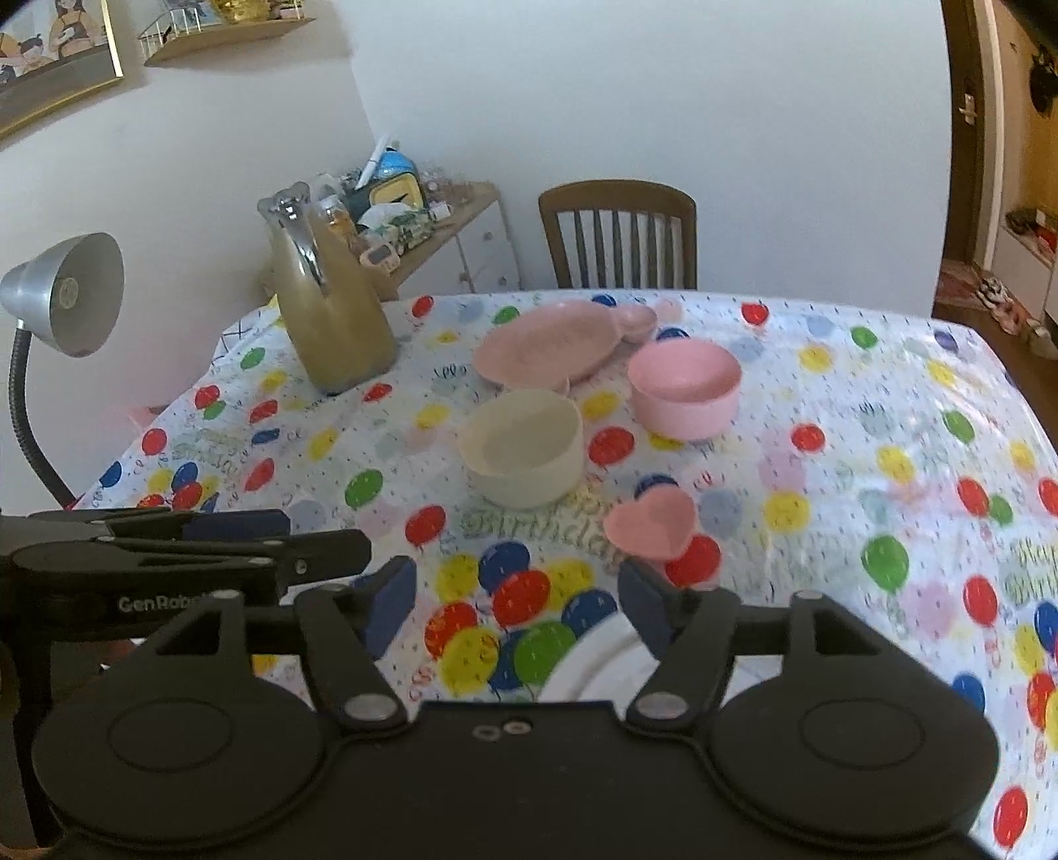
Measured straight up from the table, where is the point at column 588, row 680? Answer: Roughly 1.0 inches
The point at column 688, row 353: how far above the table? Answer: Roughly 1.7 inches
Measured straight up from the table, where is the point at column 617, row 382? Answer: Roughly 0.0 inches
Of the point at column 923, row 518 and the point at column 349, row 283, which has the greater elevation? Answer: The point at column 349, row 283
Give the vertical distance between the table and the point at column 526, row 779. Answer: Roughly 11.1 inches
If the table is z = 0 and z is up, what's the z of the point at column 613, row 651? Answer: Roughly 1.1 inches
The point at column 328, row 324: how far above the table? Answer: Roughly 3.8 inches
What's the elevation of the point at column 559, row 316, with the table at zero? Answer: Roughly 0.6 inches
